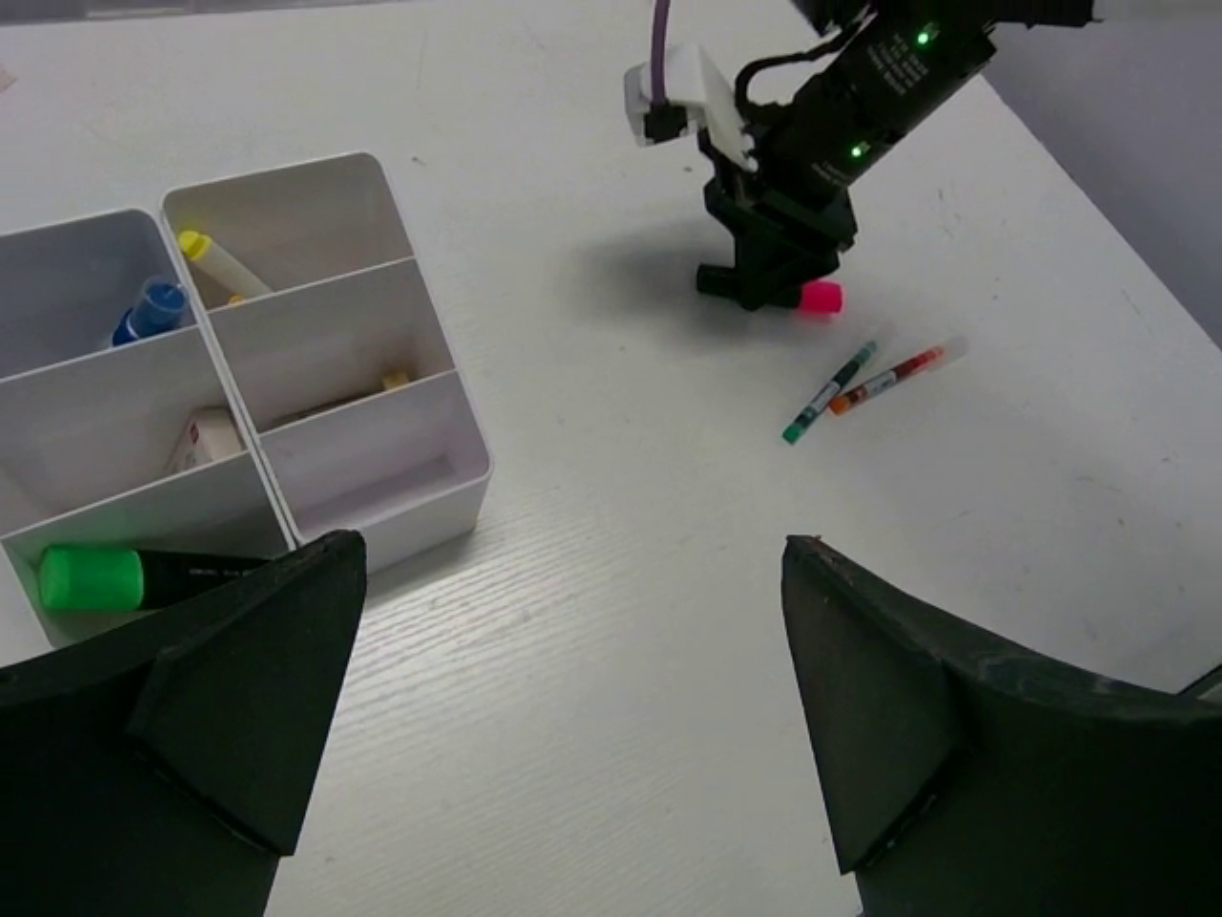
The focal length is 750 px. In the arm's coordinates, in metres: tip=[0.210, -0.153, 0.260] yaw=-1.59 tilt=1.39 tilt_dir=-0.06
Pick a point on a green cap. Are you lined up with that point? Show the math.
Green cap: pixel (79, 577)
Going straight down, the gripper lands at: (456, 741)
Offset right in the image ≈ -0.158 m
Offset up in the image ≈ 0.042 m
Image right, in the arm's axes = (cos(yaw), sin(yaw)) = (cos(-1.59), sin(-1.59)) = (-0.019, -1.000)
Image up, in the arm's axes = (-sin(yaw), cos(yaw)) = (1.000, -0.019)
Move = offset right × image right + offset up × image up = -0.158 × (-0.019, -1.000) + 0.042 × (1.000, -0.019) = (0.045, 0.157) m
New position = tip + move = (0.210, -0.153) + (0.045, 0.157) = (0.255, 0.004) m
Distance to move = √(0.045² + 0.157²) = 0.163 m
Lined up (within 0.02 m)? 0.163 ≥ 0.02, so no
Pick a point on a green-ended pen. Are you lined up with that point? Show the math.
Green-ended pen: pixel (816, 405)
Going straight down, the gripper lands at: (456, 741)
Offset right in the image ≈ 0.215 m
Offset up in the image ≈ 0.220 m
Image right, in the arm's axes = (cos(yaw), sin(yaw)) = (cos(-1.59), sin(-1.59)) = (-0.019, -1.000)
Image up, in the arm's axes = (-sin(yaw), cos(yaw)) = (1.000, -0.019)
Move = offset right × image right + offset up × image up = 0.215 × (-0.019, -1.000) + 0.220 × (1.000, -0.019) = (0.216, -0.219) m
New position = tip + move = (0.210, -0.153) + (0.216, -0.219) = (0.426, -0.372) m
Distance to move = √(0.216² + (-0.219)²) = 0.308 m
Lined up (within 0.02 m)? 0.308 ≥ 0.02, so no
